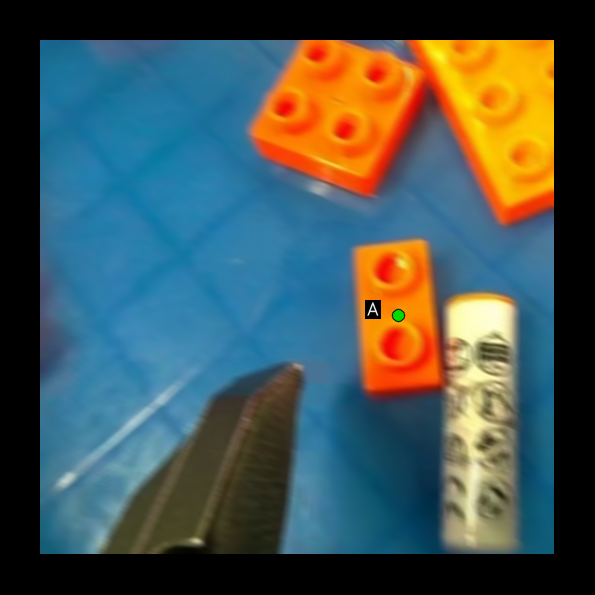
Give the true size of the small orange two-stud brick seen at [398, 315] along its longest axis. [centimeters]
3.3 cm
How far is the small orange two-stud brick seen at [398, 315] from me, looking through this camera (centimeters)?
11.8 cm
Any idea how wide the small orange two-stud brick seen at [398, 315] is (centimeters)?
1.6 cm
